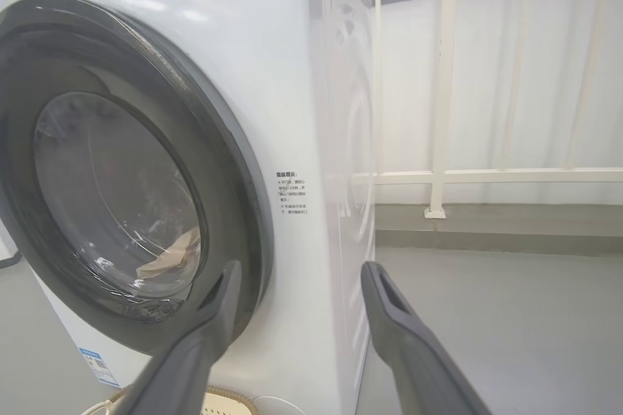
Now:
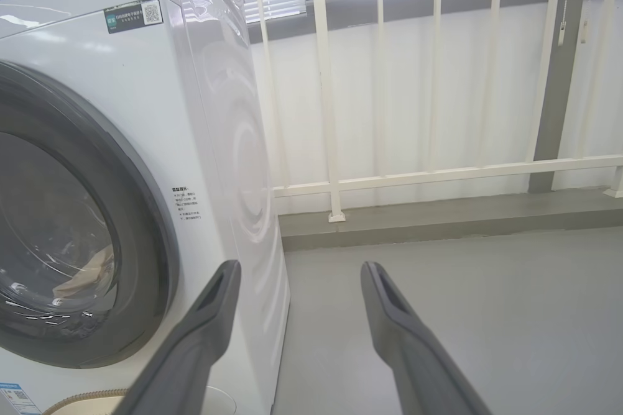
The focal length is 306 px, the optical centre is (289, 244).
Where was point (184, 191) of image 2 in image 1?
[291, 177]
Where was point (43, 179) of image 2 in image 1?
[136, 151]
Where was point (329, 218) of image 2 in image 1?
[426, 213]
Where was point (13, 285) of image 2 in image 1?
[99, 260]
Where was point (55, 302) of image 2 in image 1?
[136, 283]
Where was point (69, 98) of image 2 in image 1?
[169, 52]
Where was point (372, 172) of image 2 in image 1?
[486, 163]
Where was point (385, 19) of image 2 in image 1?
out of view
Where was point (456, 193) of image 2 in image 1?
[593, 198]
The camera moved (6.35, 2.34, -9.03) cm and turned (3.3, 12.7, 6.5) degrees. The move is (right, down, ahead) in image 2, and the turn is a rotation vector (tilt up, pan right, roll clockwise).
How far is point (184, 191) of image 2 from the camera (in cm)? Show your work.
Same point in image 1: (291, 177)
Lens distortion: small
With the camera's turn undone = (291, 177) rotated by (-3.3, -12.7, -6.5) degrees = (216, 198)
Disparity in x = 216 - 184 = 32 px
Pixels from centre = 216 - 289 = -73 px
Depth = (focal length * move right - pixels from centre * move ahead) / disparity = (306 * 6.35 - (-73) * (-9.03)) / 32 = (1943.1 - 659.19) / 32 = 1283.91 / 32 = 40.1 cm
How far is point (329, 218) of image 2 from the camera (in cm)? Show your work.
Same point in image 1: (426, 213)
Lens distortion: small
With the camera's turn undone = (426, 213) rotated by (-3.3, -12.7, -6.5) degrees = (347, 222)
Disparity in x = 347 - 329 = 18 px
Pixels from centre = 347 - 289 = 58 px
Depth = (focal length * move right - pixels from centre * move ahead) / disparity = (306 * 6.35 - 58 * (-9.03)) / 18 = (1943.1 - (-523.74)) / 18 = 2466.84 / 18 = 137.0 cm
